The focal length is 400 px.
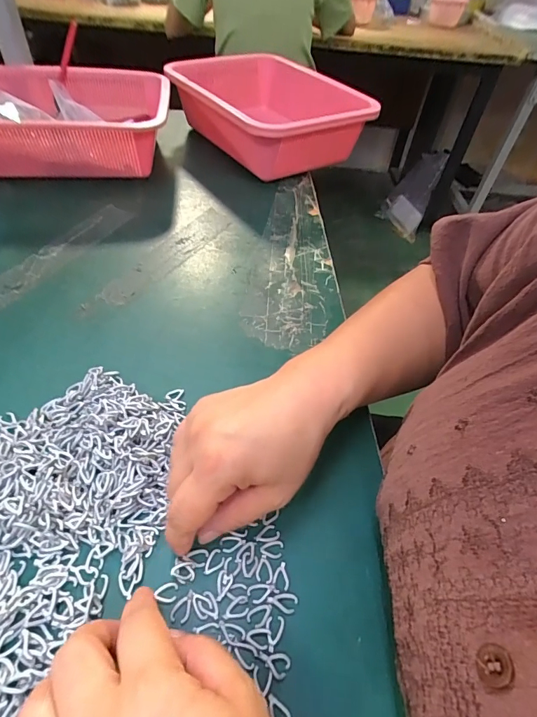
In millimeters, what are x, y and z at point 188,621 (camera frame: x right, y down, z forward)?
(-44, 147, 221)

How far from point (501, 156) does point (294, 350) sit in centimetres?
213.3

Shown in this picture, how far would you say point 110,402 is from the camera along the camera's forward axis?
29.8 cm

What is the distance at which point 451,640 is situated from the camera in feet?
0.51

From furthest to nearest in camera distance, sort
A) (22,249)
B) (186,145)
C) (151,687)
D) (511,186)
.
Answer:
(511,186) → (186,145) → (22,249) → (151,687)

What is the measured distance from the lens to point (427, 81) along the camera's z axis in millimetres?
2105

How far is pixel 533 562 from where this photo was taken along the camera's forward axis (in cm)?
14.5

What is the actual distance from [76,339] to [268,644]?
0.928 feet

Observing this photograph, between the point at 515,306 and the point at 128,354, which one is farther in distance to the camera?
the point at 128,354

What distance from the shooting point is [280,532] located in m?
0.26

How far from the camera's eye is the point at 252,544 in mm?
250

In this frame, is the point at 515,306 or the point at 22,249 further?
the point at 22,249

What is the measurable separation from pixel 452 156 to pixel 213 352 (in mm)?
2065

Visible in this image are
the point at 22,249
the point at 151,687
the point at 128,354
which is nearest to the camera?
the point at 151,687

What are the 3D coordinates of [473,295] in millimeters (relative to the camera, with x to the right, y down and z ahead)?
(149, -46, 287)

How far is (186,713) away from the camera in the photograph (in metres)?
0.14

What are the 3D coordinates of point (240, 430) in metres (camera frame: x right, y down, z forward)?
(-0.015, 0.039, 0.214)

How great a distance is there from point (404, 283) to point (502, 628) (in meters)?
0.24

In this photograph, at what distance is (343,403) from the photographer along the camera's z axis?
9.62 inches

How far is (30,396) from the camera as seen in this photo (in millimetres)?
312

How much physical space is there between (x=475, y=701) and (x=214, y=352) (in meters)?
0.27

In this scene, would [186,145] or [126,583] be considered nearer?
[126,583]

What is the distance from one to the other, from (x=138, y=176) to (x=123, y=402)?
370 mm
